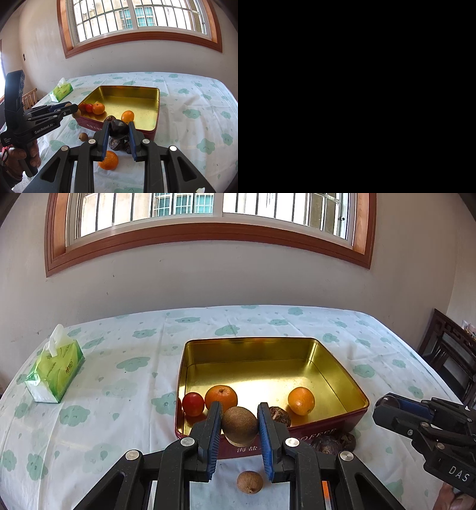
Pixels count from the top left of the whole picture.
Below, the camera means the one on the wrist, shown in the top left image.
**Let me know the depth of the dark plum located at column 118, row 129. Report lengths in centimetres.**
11.0 centimetres

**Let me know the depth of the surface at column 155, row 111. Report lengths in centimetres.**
27.0 centimetres

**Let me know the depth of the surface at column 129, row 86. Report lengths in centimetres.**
32.7 centimetres

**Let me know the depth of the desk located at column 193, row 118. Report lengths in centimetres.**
20.2 centimetres

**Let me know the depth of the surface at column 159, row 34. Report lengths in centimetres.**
47.0 centimetres

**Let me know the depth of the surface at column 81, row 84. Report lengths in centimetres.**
59.3 centimetres

